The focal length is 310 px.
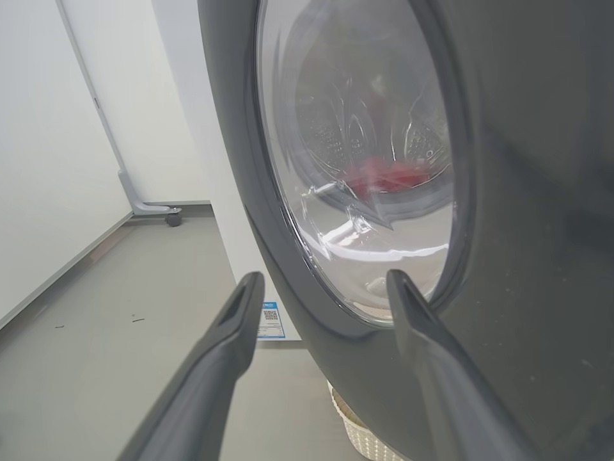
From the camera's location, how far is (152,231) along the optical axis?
1.212 meters

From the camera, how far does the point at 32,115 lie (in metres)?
0.857

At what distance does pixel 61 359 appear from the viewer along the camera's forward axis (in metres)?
0.716

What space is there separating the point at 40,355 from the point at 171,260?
0.390 metres

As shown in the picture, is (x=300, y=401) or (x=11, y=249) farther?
(x=11, y=249)

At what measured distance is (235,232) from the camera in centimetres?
52.0

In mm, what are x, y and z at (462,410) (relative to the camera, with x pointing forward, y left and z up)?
(60, -30, -35)

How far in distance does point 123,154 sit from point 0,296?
1.916 feet

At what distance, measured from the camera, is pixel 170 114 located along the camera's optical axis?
41.83 inches

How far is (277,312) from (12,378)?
2.009 feet

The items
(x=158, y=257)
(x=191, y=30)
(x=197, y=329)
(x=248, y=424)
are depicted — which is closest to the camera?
(x=191, y=30)

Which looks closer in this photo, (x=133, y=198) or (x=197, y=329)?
(x=197, y=329)

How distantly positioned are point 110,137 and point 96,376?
32.43 inches

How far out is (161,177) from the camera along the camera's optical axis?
1.205m

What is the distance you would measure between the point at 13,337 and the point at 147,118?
733 mm

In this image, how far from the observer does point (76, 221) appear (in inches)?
40.41

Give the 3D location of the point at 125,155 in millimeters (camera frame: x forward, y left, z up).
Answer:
(1163, 661, 273)

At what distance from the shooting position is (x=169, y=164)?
1172 mm

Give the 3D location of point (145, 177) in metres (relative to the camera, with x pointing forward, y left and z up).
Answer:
(1.210, 0.608, 0.201)

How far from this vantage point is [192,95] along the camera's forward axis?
415 millimetres

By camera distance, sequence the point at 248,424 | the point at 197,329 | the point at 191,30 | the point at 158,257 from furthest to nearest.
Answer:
the point at 158,257 → the point at 197,329 → the point at 248,424 → the point at 191,30

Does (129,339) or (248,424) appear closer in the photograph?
(248,424)

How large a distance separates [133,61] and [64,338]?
81.1 centimetres
